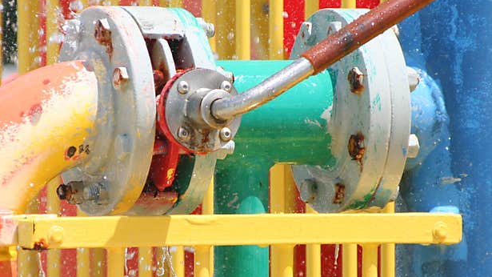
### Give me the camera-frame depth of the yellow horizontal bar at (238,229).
1.8 metres

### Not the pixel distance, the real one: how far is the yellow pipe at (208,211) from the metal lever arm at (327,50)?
0.7 metres

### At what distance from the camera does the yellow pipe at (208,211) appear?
2.4 metres

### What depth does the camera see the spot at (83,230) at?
1.7 metres

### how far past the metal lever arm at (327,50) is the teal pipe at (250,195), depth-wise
0.3 metres

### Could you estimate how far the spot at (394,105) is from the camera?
1.9 metres

